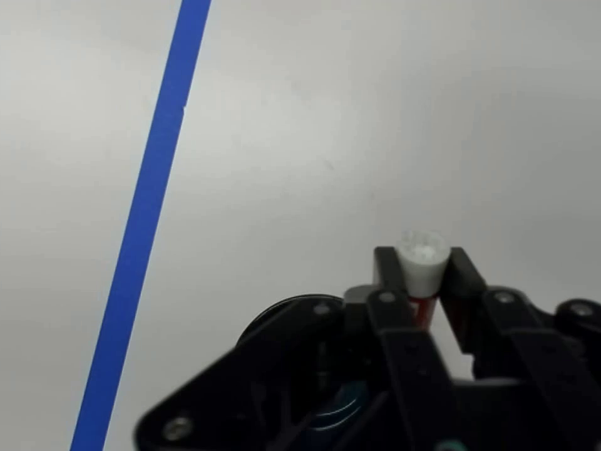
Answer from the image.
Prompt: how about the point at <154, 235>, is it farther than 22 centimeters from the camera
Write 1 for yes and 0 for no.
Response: 1

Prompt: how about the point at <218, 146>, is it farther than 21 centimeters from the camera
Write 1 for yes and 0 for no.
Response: 1

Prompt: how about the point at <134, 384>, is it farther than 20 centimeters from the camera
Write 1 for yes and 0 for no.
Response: 1

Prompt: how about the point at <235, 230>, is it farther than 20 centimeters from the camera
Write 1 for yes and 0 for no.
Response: 1

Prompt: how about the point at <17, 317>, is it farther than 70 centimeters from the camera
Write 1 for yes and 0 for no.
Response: 0

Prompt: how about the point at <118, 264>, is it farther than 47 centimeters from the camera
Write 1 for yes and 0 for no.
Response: 0

